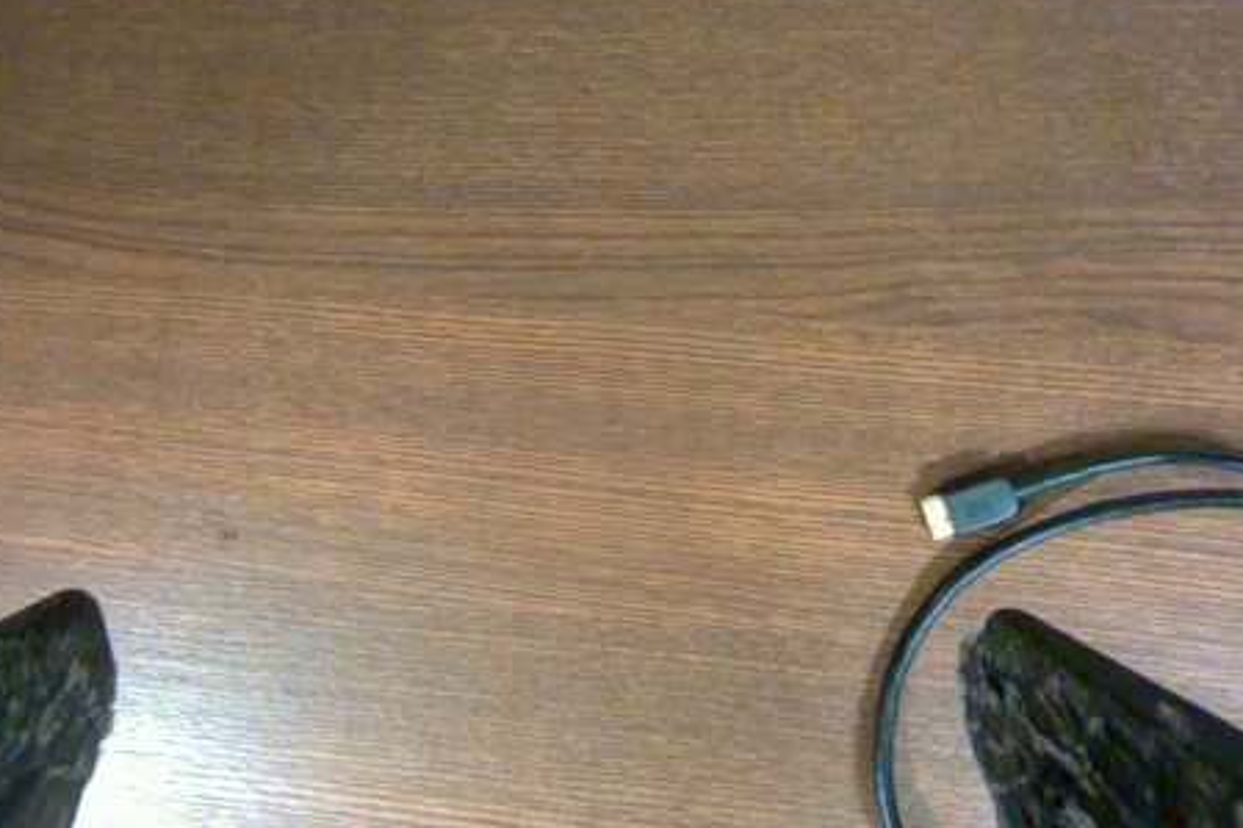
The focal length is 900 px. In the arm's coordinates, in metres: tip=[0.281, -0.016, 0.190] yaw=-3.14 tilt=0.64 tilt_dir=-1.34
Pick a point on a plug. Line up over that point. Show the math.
Plug: at (970, 505)
Spot straight below the gripper: (657, 539)
Offset right in the image ≈ 0.095 m
Offset up in the image ≈ 0.012 m
Image right, in the arm's axes = (cos(yaw), sin(yaw)) = (cos(-3.14), sin(-3.14)) = (-1.000, -0.002)
Image up, in the arm's axes = (-sin(yaw), cos(yaw)) = (0.002, -1.000)
Move = offset right × image right + offset up × image up = 0.095 × (-1.000, -0.002) + 0.012 × (0.002, -1.000) = (-0.095, -0.012) m
Target = tip + move = (0.281, -0.016) + (-0.095, -0.012) = (0.186, -0.028) m
Distance to move = √((-0.095)² + (-0.012)²) = 0.096 m
Lined up before moving (within 0.02 m)? 0.096 ≥ 0.02, so no
